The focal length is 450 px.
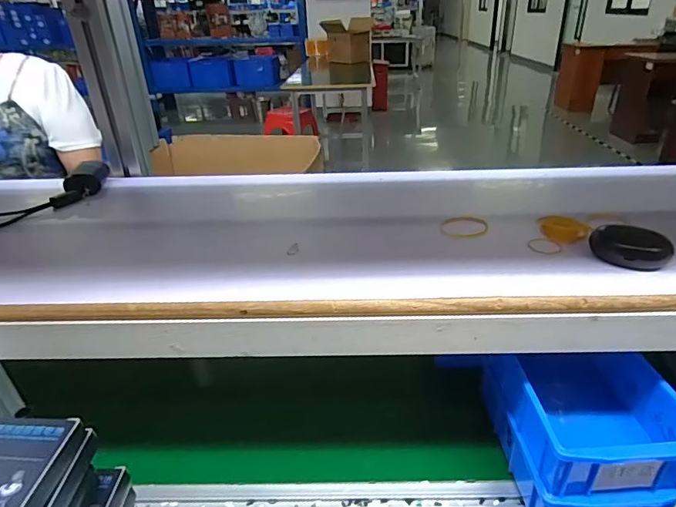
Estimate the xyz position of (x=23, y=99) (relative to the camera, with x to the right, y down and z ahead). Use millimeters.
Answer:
(-713, -353, 1067)

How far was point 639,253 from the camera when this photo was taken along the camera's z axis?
0.37 metres

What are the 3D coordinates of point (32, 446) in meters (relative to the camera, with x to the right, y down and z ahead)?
(-0.190, 0.121, 0.292)

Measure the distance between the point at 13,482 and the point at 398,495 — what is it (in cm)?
33.0

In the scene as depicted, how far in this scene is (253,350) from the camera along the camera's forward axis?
385 millimetres

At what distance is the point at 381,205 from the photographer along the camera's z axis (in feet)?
2.00

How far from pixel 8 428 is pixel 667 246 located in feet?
1.70

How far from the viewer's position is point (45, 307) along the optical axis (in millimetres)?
373

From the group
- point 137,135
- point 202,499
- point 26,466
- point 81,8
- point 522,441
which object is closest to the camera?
point 26,466

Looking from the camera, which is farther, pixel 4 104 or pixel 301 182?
pixel 4 104

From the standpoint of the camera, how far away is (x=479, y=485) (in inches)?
18.07

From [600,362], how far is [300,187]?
433mm

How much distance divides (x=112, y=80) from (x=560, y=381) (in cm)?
64.6

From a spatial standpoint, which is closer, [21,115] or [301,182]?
[301,182]

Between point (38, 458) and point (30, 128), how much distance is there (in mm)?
1039

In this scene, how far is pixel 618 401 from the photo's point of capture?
44.8cm

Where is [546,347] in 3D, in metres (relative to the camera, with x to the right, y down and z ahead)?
(0.181, 0.082, 0.377)

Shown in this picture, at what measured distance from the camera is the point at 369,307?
1.176 feet

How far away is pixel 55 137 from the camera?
1120mm

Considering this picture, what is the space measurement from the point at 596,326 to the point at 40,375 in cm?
67.0

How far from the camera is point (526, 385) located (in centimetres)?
40.2

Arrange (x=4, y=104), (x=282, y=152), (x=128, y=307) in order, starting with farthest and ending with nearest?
1. (x=282, y=152)
2. (x=4, y=104)
3. (x=128, y=307)

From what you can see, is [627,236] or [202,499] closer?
[627,236]
